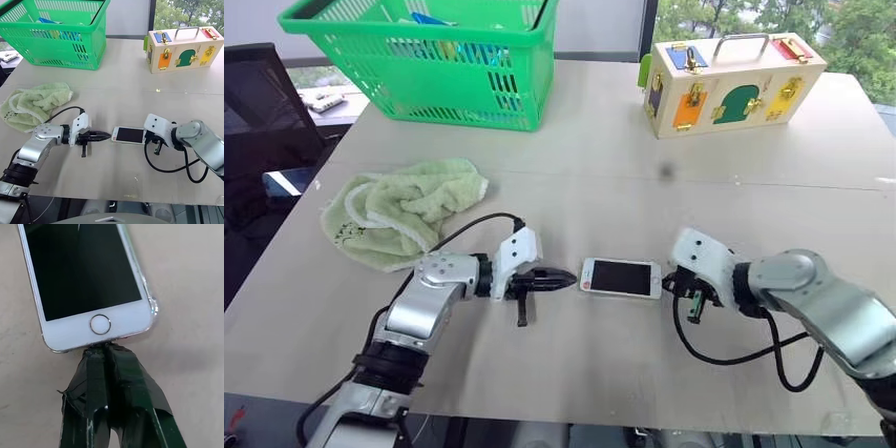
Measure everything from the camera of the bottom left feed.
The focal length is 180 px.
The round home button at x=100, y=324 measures 0.4 in across.
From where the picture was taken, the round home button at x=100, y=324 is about 3.8 in away.
